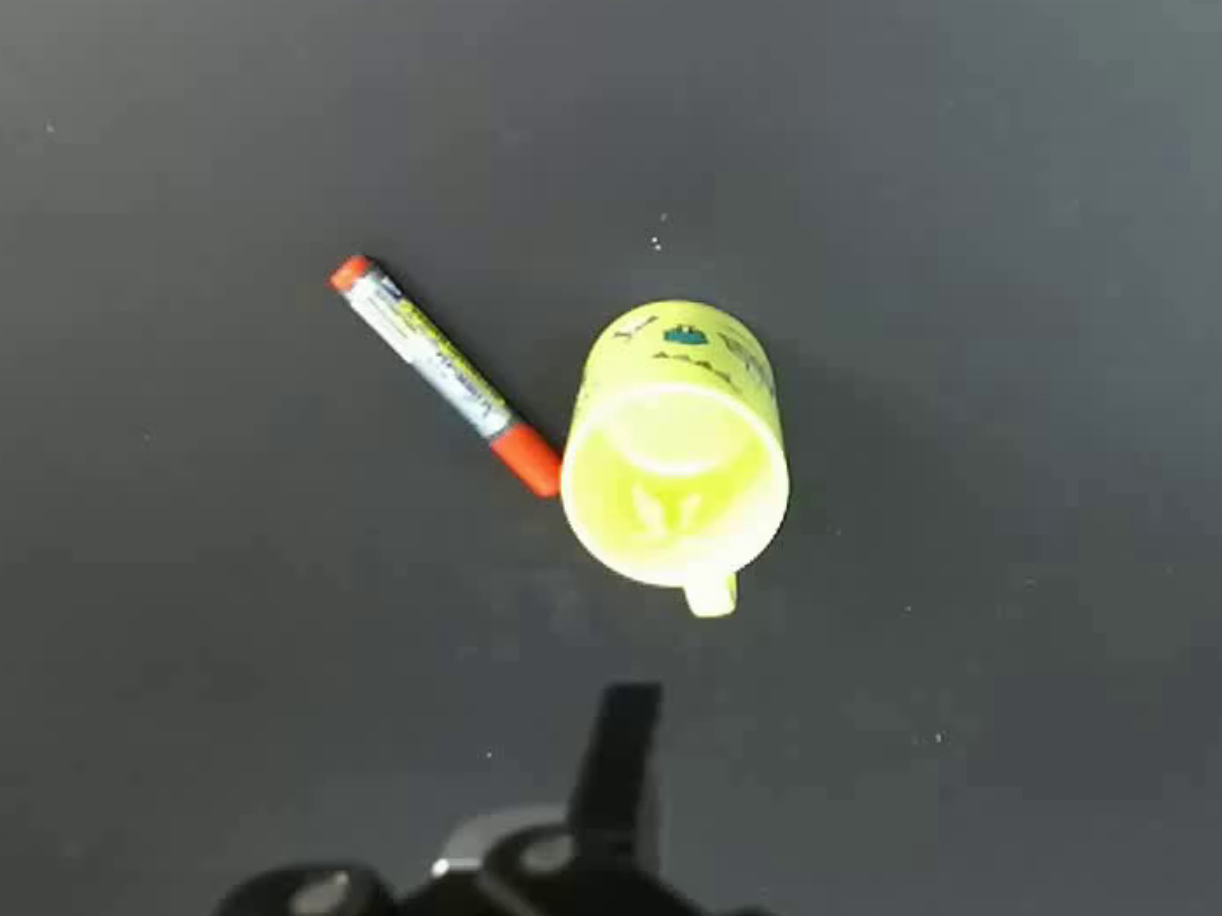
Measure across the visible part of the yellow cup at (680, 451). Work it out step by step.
Actual size ≈ 11.9 cm
Edges: (650, 584), (714, 310)
Size in pixels = √((714 - 650)² + (584 - 310)²) = 281 px
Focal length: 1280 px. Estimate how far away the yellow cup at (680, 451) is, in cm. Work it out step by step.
Depth = focal length · actual size / size in pixels = 1280 · 11.9 / 281 = 54.2 cm
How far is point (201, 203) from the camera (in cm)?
52.1
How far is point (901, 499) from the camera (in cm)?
60.4
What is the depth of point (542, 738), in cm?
66.9
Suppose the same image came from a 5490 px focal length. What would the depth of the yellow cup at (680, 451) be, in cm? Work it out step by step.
Depth = focal length · actual size / size in pixels = 5490 · 11.9 / 281 = 232.5 cm
